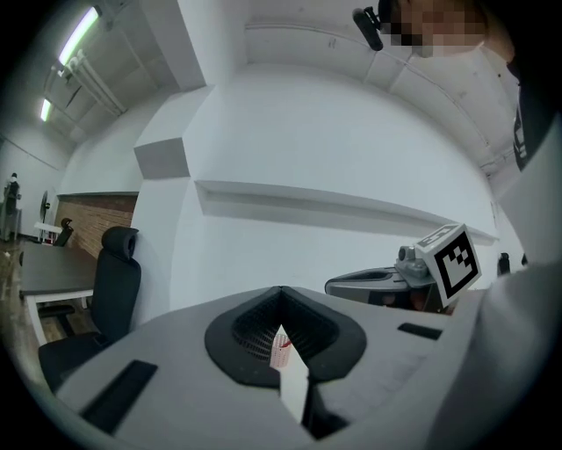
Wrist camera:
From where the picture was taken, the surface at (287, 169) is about sixty-one centimetres away.
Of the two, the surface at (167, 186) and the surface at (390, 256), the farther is the surface at (390, 256).
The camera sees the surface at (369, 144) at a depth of sixty-six centimetres.
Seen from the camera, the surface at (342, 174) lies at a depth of sixty-one centimetres.
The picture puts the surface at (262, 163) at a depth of sixty-two centimetres.
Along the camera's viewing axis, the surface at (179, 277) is fifty-three centimetres out.
